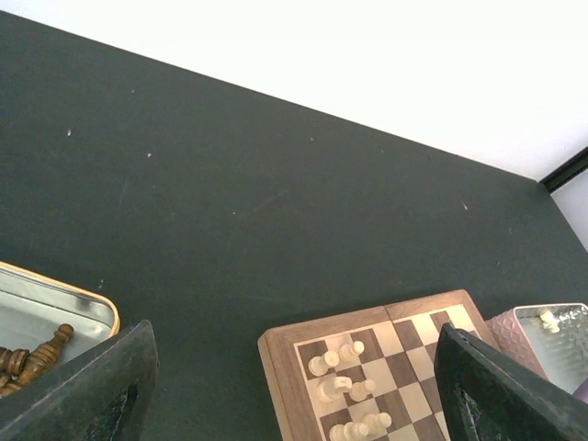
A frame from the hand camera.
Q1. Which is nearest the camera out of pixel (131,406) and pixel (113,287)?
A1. Pixel (131,406).

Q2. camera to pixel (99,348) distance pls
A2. 76 mm.

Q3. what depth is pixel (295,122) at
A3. 574 mm.

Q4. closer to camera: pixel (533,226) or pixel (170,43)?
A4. Pixel (170,43).

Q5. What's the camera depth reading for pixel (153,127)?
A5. 450 mm.

